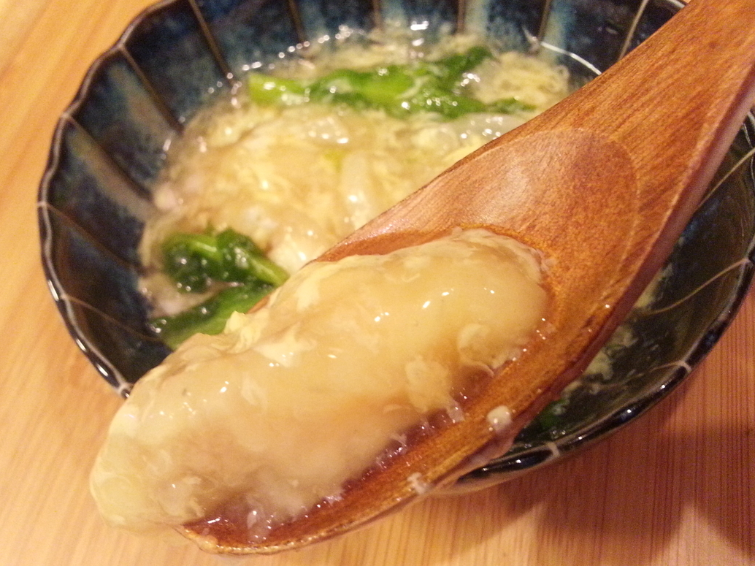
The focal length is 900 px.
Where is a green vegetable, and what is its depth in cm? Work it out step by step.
Position in the image: (389, 89)
Endpoints: (247, 89), (526, 105)
Apparent span = √((526 − 247)² + (105 − 89)²) = 279 px
Real span ≈ 5.5 cm
Depth = focal length × real span / apparent span = 900 × 5.5 / 279 = 17.7 cm
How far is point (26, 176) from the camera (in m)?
0.18
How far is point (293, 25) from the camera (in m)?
0.18
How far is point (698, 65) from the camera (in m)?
0.12
